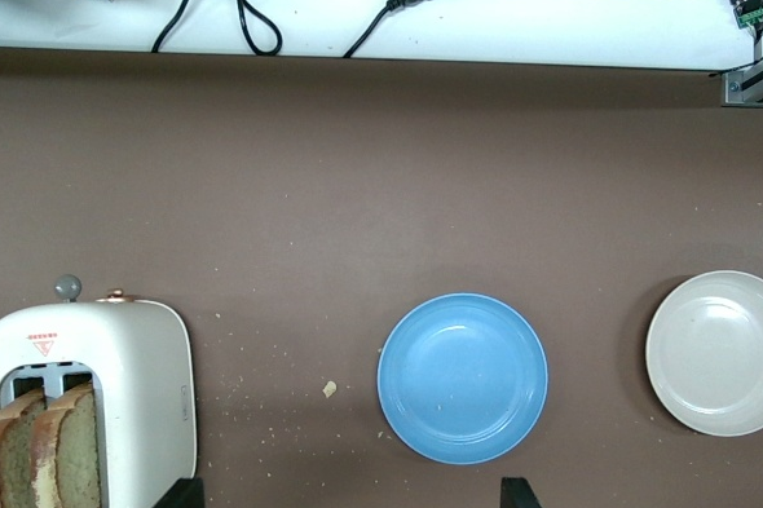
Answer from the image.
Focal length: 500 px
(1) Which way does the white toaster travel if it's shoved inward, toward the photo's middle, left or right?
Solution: Right
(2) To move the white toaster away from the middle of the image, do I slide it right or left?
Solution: Left
